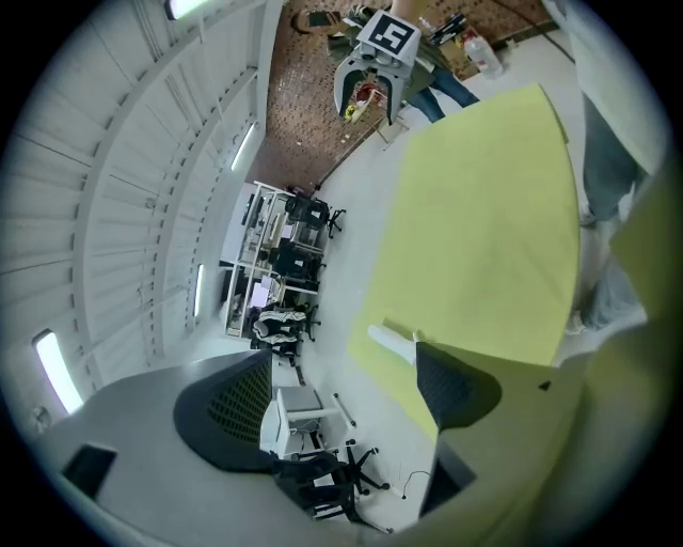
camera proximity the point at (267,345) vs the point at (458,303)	The point at (458,303).
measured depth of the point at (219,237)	3.39 metres.
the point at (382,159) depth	2.24 metres.
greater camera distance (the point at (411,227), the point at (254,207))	The point at (254,207).
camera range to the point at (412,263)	0.47 metres.
